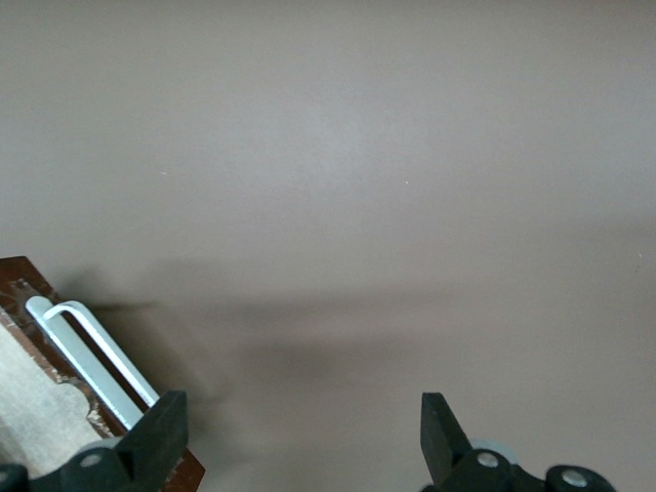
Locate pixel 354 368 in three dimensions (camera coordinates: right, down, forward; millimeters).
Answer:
(34, 170, 579)

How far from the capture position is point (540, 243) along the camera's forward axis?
1.818ft

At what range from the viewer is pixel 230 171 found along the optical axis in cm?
53.7

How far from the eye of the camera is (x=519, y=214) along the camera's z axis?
0.55 m

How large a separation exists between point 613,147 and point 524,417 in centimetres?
40.5

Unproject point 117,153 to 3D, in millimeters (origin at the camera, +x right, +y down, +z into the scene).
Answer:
(-288, -133, 533)

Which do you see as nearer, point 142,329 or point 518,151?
point 518,151

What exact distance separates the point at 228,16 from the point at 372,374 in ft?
1.72

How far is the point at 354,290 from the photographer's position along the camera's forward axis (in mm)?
562

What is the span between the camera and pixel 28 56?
51.5 cm

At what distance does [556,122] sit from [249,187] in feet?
1.38

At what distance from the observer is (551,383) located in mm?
584

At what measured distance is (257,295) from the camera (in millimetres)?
562

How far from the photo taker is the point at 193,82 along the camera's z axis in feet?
1.71

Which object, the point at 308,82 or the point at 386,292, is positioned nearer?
the point at 308,82

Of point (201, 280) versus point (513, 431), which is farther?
point (513, 431)

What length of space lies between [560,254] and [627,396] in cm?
24.4
